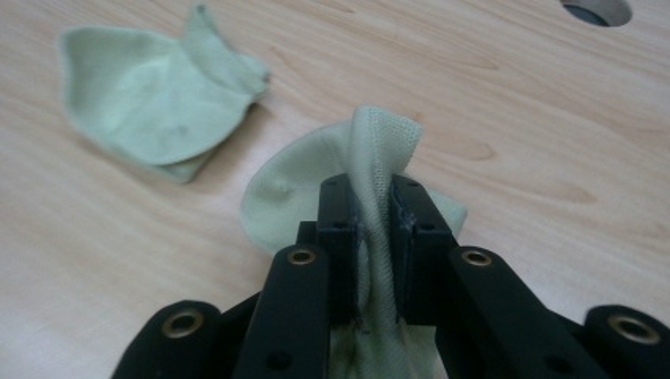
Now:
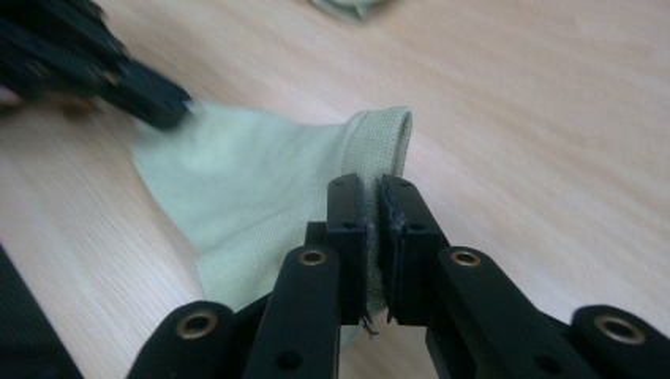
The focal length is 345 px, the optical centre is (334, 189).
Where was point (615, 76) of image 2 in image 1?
[557, 247]
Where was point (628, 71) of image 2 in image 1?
[570, 236]
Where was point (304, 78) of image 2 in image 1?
[93, 324]
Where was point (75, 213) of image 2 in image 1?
out of view
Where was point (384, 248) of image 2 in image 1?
on the gripper
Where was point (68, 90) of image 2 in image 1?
moved
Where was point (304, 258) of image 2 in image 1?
on the gripper
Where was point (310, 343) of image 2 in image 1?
on the gripper
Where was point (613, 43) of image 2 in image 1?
[544, 186]
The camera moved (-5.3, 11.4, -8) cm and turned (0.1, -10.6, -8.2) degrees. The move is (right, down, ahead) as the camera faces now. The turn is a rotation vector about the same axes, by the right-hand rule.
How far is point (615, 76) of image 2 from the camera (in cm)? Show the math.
Same point in image 1: (557, 247)
Lens distortion: small
With the camera's turn undone = (557, 247) rotated by (-0.1, 10.6, 8.2) degrees = (648, 298)
Parallax in y = 298 - 76 = 222 px
Pixels from centre = 298 - 189 = 109 px
Depth = (focal length * move down - pixels from centre * move ahead) / parallax = (345 * 11.4 - 109 * (-8)) / 222 = (3933 - (-872)) / 222 = 4805 / 222 = 21.6 cm
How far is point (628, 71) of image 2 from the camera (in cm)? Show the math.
Same point in image 1: (570, 236)
Lens distortion: small
With the camera's turn undone = (570, 236) rotated by (-0.1, 10.6, 8.2) degrees = (667, 288)
Parallax in y = 288 - 71 = 217 px
Pixels from centre = 288 - 189 = 99 px
Depth = (focal length * move down - pixels from centre * move ahead) / parallax = (345 * 11.4 - 99 * (-8)) / 217 = (3933 - (-792)) / 217 = 4725 / 217 = 21.8 cm
